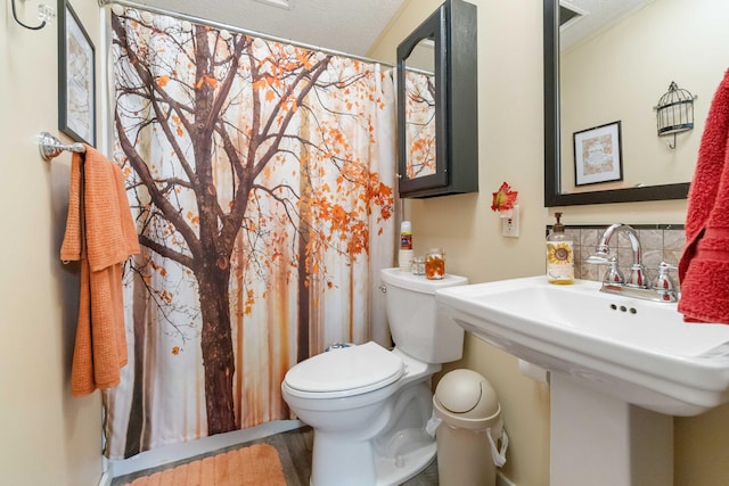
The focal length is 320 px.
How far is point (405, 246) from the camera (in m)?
1.53
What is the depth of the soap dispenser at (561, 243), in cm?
91.6
